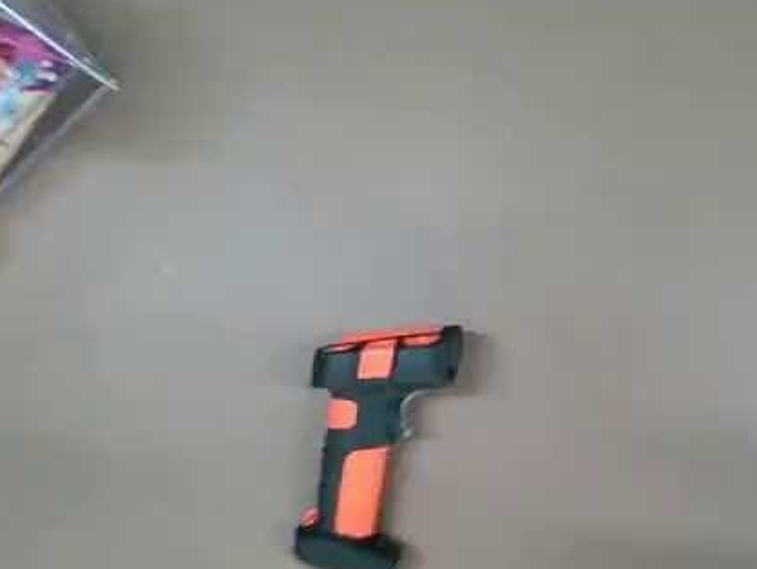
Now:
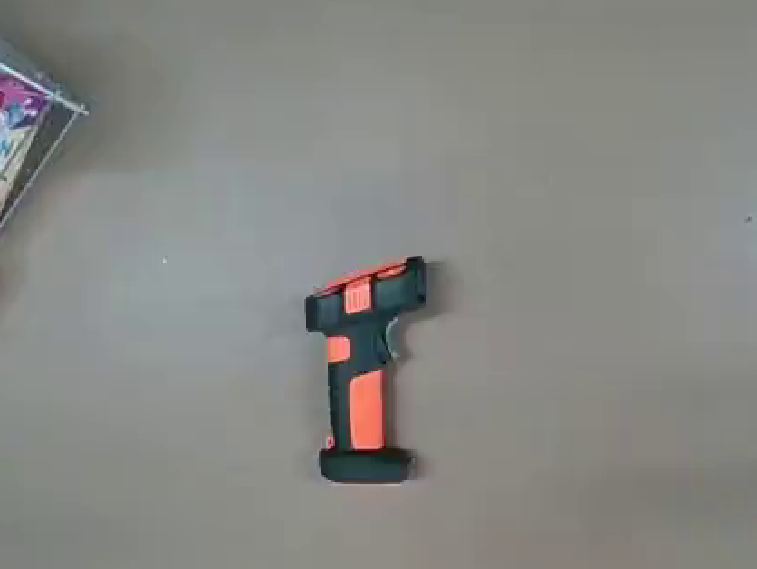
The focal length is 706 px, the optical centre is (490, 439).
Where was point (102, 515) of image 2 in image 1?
[37, 542]
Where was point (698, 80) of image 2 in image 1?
out of view
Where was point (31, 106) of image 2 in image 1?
[50, 69]
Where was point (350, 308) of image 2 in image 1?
[364, 373]
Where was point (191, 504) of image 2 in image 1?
[140, 551]
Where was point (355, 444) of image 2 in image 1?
[340, 529]
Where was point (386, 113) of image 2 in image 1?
[454, 153]
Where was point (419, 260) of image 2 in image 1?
[457, 330]
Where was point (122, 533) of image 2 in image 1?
[55, 568]
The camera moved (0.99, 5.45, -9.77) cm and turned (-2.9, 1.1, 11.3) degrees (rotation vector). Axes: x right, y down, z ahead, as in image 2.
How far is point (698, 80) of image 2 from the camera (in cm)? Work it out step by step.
Same point in image 1: out of view, so can't triangulate
Estimated depth ≈ 58.5 cm
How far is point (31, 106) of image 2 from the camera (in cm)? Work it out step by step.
Same point in image 1: (50, 69)
Lens distortion: small
With the camera's turn undone = (50, 69) rotated by (2.9, -1.1, -11.3) degrees = (-51, 117)
Parallax in x = -51 - 31 = -82 px
Pixels from centre = -51 - 490 = -541 px
Depth = (focal length · move right - pixels from centre · move ahead) / parallax = (706 · 0.99 - (-541) · (-9.77)) / (-82) = (698.94 - 5285.57) / (-82) = -4586.63 / (-82) = 55.9 cm
